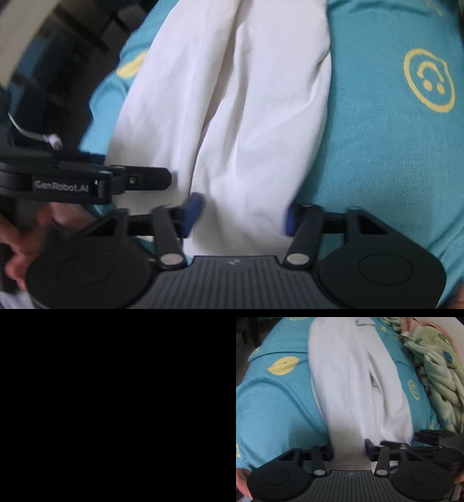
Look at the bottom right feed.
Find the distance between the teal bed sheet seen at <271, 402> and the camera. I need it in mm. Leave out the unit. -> 141
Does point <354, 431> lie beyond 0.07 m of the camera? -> Yes
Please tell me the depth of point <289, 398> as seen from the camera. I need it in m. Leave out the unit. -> 0.15
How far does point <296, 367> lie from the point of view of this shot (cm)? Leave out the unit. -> 17
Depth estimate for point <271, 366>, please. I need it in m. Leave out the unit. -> 0.15
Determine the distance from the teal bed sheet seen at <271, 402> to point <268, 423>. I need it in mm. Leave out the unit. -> 36
